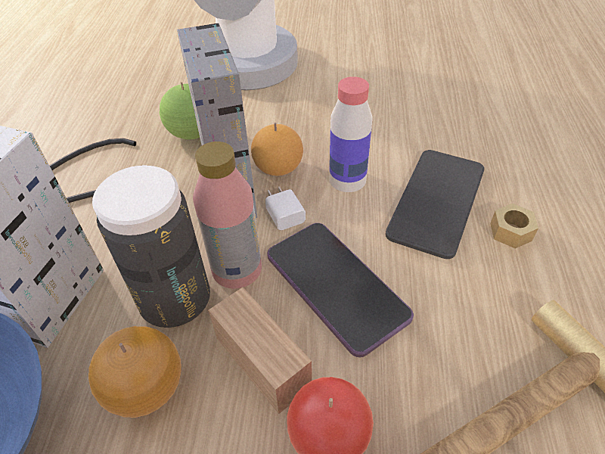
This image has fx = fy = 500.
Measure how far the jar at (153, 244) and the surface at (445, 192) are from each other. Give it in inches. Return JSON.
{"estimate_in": 12.9}
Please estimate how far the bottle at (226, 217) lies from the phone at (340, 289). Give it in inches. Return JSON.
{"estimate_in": 5.2}
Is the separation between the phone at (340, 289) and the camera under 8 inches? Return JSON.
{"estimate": false}
